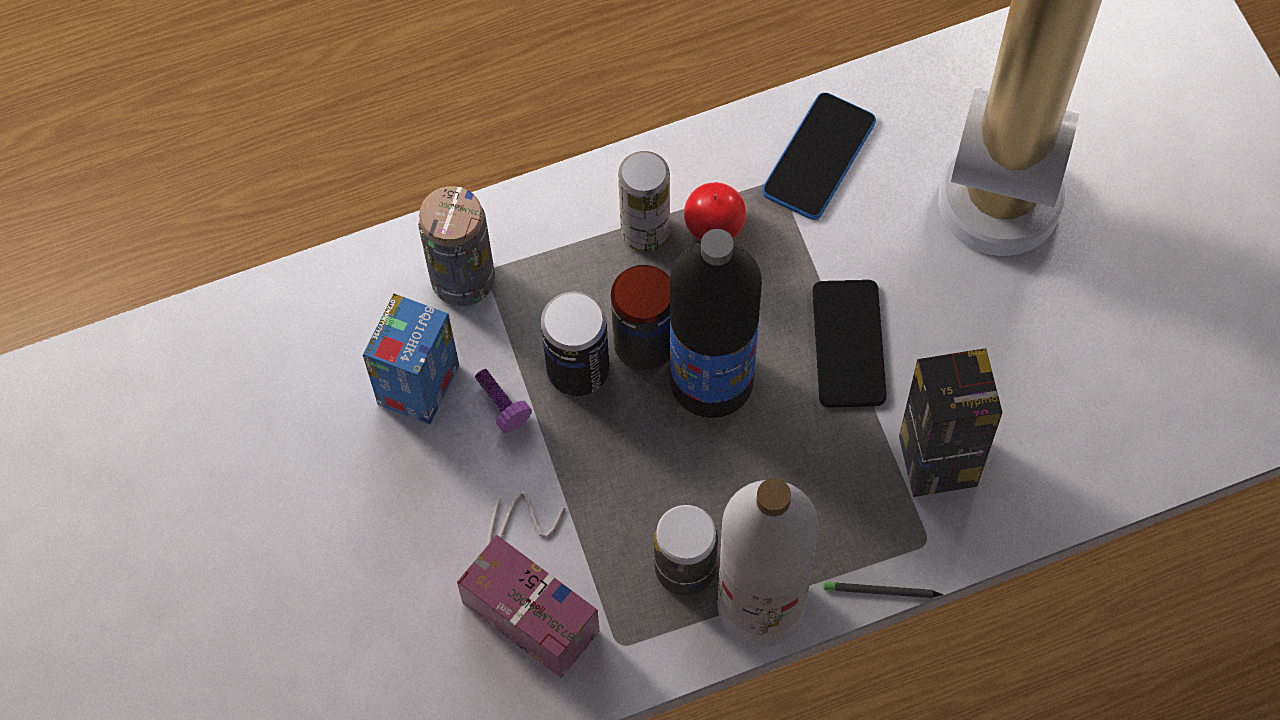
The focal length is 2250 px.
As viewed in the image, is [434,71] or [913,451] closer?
[913,451]

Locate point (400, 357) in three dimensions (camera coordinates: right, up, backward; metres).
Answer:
(-0.238, 0.002, -2.238)

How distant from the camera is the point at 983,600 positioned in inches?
120.01

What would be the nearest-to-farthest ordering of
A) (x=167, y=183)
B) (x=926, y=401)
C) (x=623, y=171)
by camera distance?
(x=926, y=401) → (x=623, y=171) → (x=167, y=183)

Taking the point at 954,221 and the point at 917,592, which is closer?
the point at 917,592

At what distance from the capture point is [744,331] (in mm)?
2175

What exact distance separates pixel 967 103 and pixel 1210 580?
90.7 centimetres

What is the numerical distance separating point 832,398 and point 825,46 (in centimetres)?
118.9

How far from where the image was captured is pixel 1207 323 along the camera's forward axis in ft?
7.814

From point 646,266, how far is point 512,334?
189 mm

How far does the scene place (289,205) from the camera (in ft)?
10.865

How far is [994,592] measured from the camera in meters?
3.053

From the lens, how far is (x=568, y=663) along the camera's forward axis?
7.277 ft

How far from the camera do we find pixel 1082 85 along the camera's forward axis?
250.4 centimetres

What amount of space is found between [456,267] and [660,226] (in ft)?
0.739

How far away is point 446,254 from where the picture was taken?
228.5 centimetres

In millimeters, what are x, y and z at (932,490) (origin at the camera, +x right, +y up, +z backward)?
(298, -133, -2296)
